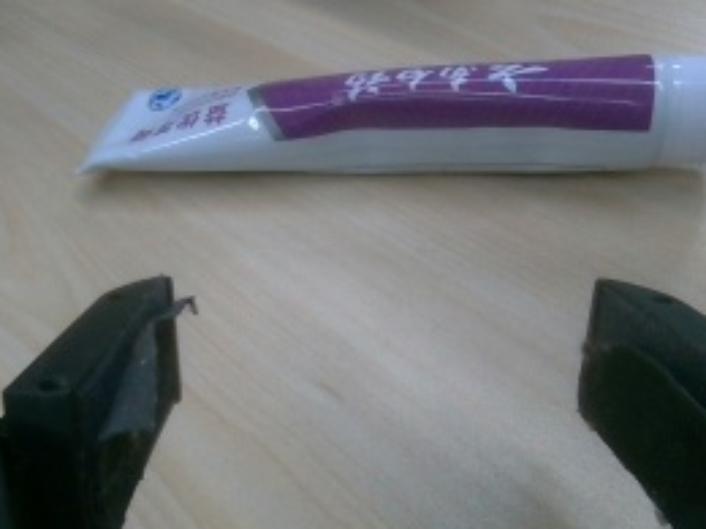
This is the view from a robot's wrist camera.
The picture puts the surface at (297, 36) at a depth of 24.3 centimeters.
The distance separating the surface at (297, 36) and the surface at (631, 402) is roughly 20.4 centimeters.
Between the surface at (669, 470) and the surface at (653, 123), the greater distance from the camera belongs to the surface at (653, 123).
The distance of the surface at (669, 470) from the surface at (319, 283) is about 10.7 centimeters.
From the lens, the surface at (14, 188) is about 21.3 centimeters away.
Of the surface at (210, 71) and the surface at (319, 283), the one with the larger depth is the surface at (210, 71).
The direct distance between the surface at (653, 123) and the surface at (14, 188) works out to 21.0 centimeters.
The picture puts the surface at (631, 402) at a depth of 8.6 centimeters.
